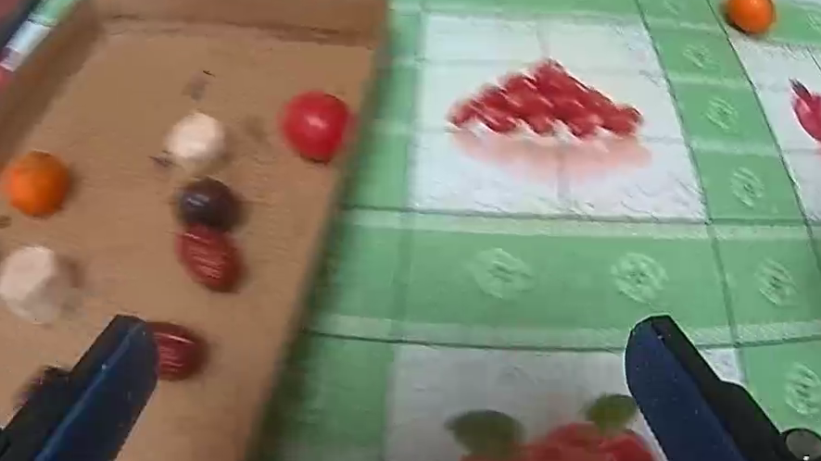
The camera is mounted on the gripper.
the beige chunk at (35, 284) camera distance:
0.19 metres
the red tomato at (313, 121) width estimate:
0.03 metres
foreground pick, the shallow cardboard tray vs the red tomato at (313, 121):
the red tomato
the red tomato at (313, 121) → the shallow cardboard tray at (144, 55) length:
0.15 metres
